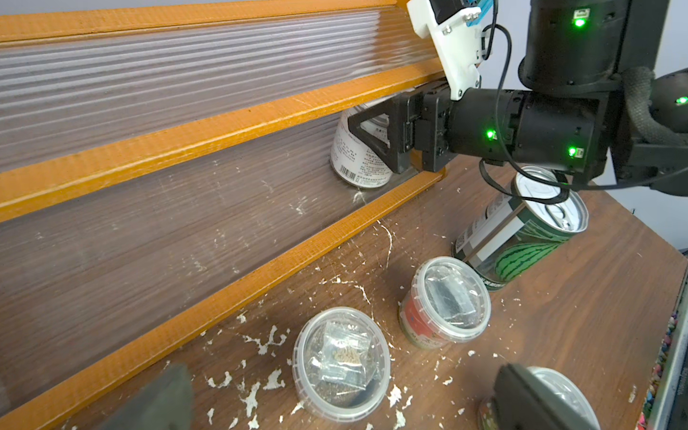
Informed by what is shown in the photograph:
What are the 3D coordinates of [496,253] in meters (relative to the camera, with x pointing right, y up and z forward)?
(0.156, -0.036, 0.335)

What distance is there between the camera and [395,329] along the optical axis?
321 mm

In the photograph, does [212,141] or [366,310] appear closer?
[212,141]

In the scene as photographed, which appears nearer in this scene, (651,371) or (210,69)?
(210,69)

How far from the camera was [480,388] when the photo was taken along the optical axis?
0.313 m

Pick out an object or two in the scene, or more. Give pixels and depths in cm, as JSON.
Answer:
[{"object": "white-label tin", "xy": [354, 164], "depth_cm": 36.3}, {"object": "orange-framed shelf", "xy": [155, 143], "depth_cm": 17.0}]

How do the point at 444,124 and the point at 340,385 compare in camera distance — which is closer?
the point at 340,385

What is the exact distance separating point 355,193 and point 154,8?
257 millimetres

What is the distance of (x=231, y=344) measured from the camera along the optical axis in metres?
0.274

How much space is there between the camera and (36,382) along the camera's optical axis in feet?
0.736

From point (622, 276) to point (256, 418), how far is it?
0.501 meters

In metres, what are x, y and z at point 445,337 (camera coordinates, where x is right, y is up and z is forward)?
(0.084, -0.095, 0.273)

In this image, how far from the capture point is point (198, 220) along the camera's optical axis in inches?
12.77

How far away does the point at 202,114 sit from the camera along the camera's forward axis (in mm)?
196

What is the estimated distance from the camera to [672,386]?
0.372m

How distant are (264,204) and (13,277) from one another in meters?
0.210

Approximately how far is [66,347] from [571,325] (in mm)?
491

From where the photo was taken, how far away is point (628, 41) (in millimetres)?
186
